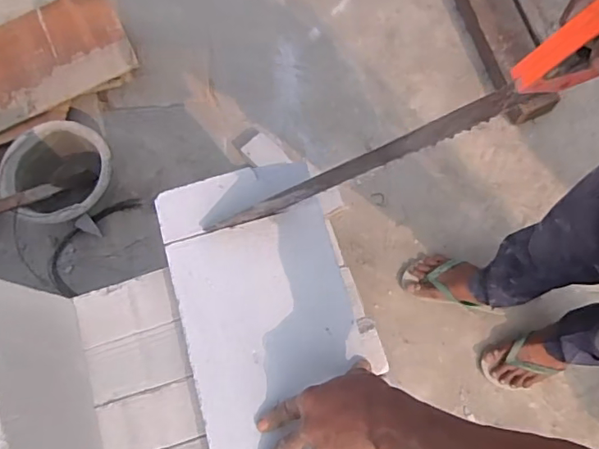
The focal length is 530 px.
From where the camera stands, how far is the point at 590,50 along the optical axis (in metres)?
0.412

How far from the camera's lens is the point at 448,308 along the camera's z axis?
131.2 cm

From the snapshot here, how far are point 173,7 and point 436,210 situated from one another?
0.953 m

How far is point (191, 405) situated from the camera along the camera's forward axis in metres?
0.691

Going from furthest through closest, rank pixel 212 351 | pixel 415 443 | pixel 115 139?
pixel 115 139 → pixel 212 351 → pixel 415 443

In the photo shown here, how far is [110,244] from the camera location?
141.4cm

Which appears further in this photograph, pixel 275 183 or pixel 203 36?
pixel 203 36

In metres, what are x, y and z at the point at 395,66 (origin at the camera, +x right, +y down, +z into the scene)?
(0.273, -0.447, 1.474)

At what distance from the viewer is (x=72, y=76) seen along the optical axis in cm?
145.3

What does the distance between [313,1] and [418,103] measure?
45.0cm

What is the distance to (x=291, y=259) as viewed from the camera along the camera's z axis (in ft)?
2.165

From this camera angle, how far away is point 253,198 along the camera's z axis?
2.209 feet

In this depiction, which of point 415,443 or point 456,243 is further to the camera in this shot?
point 456,243

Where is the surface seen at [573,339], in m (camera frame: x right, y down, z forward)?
(0.551, 0.231, 1.040)

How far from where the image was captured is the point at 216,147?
141.0 centimetres

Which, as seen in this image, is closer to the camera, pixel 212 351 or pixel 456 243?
pixel 212 351

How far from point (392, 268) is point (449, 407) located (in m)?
0.353

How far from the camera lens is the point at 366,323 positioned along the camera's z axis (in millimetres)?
704

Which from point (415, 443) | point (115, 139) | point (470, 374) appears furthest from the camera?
point (115, 139)

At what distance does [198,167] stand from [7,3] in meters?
0.888

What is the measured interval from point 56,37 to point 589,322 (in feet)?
4.871

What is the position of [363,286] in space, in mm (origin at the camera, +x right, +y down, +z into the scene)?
(161, 155, 1320)

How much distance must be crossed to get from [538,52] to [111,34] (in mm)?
1278
